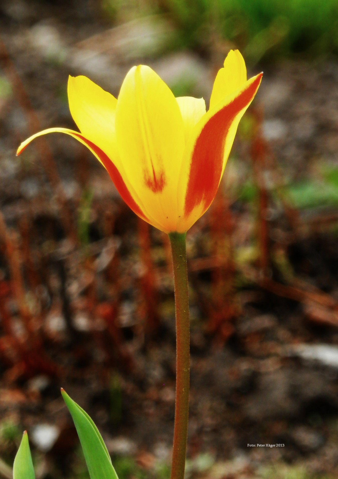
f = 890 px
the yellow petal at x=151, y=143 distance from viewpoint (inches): 10
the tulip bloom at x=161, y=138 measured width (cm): 6
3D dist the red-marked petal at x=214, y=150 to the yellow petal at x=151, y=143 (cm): 2
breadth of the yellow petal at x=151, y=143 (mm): 20
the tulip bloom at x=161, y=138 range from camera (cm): 26
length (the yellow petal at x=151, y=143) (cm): 5
